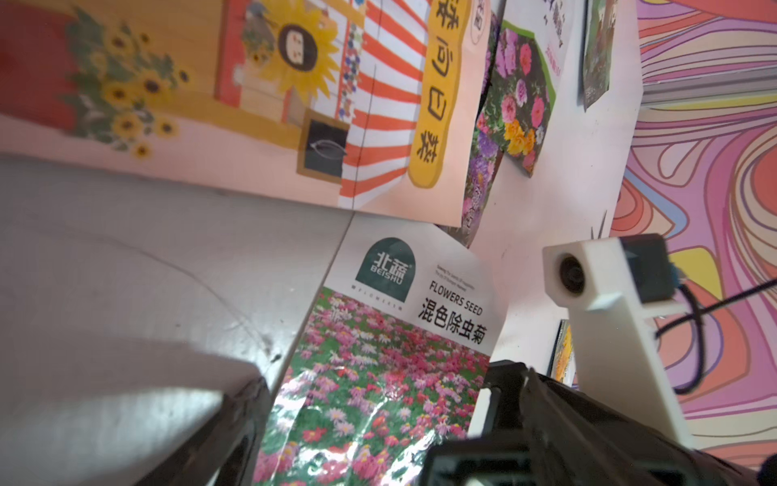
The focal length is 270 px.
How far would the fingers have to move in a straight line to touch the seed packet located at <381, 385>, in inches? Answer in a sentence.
That's about 1.5 inches.
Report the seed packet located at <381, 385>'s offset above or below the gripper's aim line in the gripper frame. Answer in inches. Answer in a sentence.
Shift 1.2 inches down.
